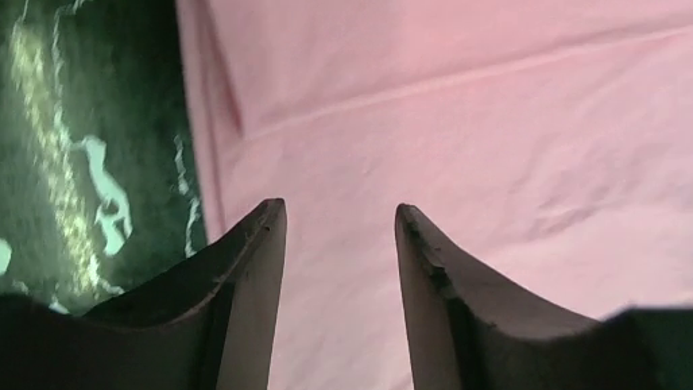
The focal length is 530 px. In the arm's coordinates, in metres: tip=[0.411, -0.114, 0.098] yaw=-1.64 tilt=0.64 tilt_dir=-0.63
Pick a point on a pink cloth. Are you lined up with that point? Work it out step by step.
Pink cloth: at (499, 24)
Where the gripper would land, going straight down: (268, 128)
Gap right in the picture ≈ 0.110 m
Gap up in the picture ≈ 0.041 m
Picture right, in the arm's axes = (cos(yaw), sin(yaw)) = (cos(-1.64), sin(-1.64)) = (-0.069, -0.998)
Picture up, in the arm's axes = (-sin(yaw), cos(yaw)) = (0.998, -0.069)
Move = gap right × picture right + gap up × picture up = 0.110 × (-0.069, -0.998) + 0.041 × (0.998, -0.069) = (0.033, -0.113) m
Target = tip + move = (0.411, -0.114) + (0.033, -0.113) = (0.444, -0.227) m
Length of the move = √(0.033² + (-0.113)²) = 0.118 m
Lined up (within 0.02 m)? 0.118 ≥ 0.02, so no
